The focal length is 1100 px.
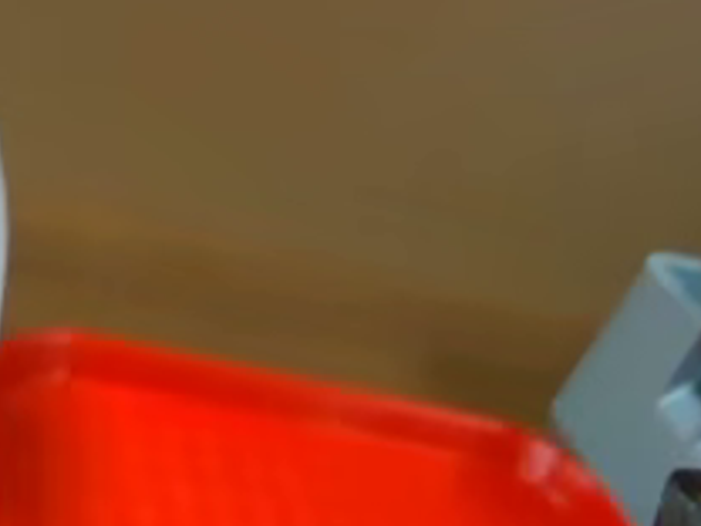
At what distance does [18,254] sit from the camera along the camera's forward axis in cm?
55.6

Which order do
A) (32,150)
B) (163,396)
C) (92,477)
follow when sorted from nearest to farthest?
(92,477), (163,396), (32,150)

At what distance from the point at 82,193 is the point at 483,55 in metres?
0.250

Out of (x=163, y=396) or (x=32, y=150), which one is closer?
(x=163, y=396)

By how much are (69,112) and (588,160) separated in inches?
12.76

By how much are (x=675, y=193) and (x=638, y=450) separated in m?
0.230

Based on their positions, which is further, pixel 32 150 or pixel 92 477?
pixel 32 150

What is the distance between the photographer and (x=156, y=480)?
445mm

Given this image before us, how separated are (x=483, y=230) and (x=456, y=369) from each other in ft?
0.388

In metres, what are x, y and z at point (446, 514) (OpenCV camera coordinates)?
(0.039, 0.108, 0.510)

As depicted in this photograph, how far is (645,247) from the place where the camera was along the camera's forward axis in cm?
76.5

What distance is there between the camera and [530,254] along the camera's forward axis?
744 millimetres

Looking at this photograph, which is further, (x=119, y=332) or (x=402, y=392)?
(x=402, y=392)

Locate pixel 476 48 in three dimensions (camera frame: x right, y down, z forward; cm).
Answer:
(7.2, -12.6, 65.8)

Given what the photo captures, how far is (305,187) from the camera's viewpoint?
0.674 m

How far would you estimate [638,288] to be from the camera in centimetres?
60.5

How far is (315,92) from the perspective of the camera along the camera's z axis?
2.113 feet

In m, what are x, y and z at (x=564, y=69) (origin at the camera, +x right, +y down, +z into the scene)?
(0.124, -0.117, 0.682)

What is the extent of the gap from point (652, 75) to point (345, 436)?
1.040 ft

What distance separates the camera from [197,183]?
0.653m

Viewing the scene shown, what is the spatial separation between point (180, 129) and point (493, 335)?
0.227 meters

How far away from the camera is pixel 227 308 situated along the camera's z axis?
59.6 cm

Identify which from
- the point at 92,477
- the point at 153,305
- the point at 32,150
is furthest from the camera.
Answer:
the point at 32,150
